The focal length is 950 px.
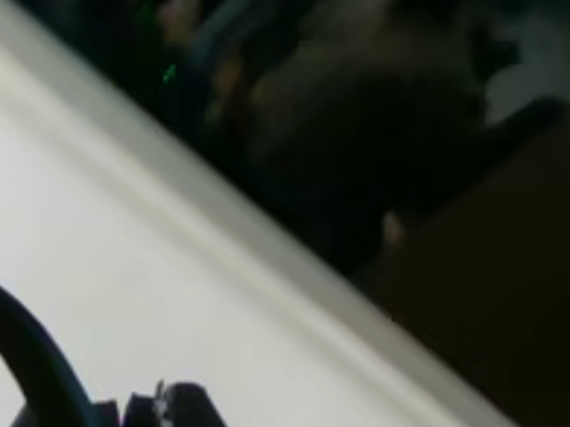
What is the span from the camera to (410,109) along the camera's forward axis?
77.25 inches

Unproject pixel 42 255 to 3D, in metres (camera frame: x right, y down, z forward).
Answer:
(-0.126, 0.022, 0.484)

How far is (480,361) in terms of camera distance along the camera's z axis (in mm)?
1486

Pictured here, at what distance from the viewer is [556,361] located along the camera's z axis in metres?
1.40

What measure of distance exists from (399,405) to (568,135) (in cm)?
106.2

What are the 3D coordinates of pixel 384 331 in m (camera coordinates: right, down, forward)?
(0.060, 0.073, 0.638)

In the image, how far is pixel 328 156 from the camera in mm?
1993

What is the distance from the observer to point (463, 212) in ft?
5.40

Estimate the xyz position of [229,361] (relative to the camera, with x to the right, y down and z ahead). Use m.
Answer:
(-0.034, 0.083, 0.558)

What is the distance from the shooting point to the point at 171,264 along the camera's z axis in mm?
509

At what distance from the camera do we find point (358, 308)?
62.3cm

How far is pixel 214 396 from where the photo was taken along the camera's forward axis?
0.57 metres

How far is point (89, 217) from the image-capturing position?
478 millimetres
